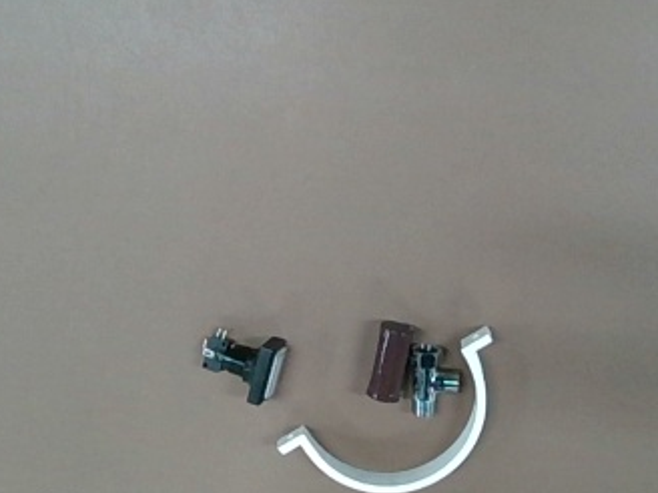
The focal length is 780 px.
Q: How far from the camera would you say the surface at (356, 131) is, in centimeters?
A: 60.7 cm
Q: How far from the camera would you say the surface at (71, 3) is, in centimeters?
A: 60.5 cm
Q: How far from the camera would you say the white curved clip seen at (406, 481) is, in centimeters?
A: 64.3 cm
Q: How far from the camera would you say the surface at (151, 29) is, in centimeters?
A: 60.4 cm
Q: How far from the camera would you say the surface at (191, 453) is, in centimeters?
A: 66.7 cm
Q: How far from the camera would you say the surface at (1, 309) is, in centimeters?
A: 65.5 cm
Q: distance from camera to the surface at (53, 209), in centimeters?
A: 63.7 cm
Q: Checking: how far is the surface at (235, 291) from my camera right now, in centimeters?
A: 63.8 cm
